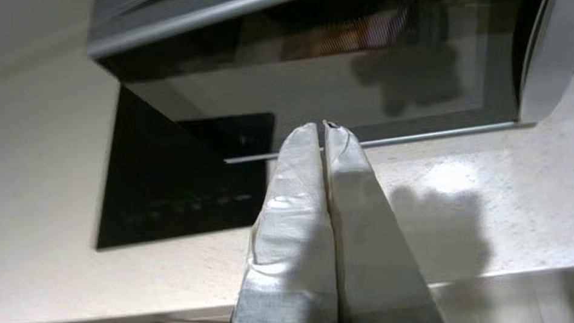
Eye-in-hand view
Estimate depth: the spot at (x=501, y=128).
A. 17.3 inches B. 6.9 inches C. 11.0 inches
A.
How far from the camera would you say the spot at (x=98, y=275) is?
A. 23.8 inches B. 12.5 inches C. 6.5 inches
A.
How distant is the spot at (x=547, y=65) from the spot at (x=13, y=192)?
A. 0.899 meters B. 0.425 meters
A.
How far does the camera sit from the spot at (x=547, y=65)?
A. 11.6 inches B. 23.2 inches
A.
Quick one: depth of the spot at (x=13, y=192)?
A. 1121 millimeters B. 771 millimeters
B.
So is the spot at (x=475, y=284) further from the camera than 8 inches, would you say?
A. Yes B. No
A.
